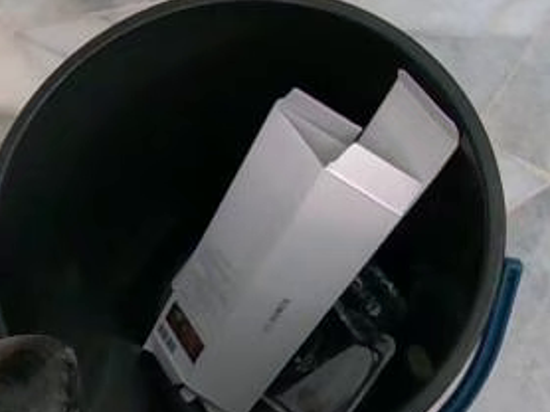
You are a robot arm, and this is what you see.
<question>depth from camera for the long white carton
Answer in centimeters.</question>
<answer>53.8 cm, roughly.</answer>
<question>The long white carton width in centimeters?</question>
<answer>Approximately 10.4 cm.</answer>
